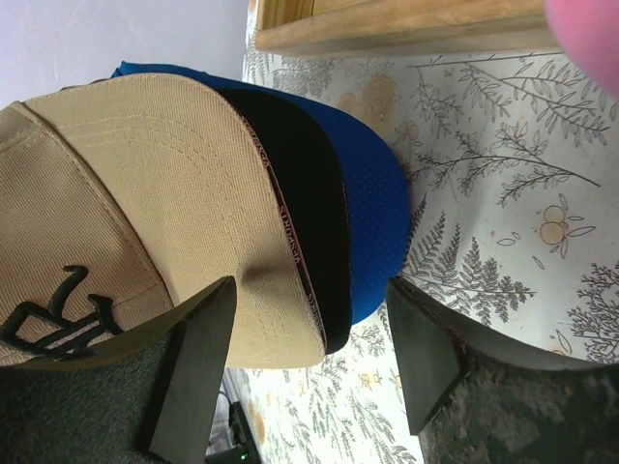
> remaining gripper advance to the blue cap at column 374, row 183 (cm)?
6.3 cm
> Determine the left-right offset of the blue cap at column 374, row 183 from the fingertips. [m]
right 0.032 m
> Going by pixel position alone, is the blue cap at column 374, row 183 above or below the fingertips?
above
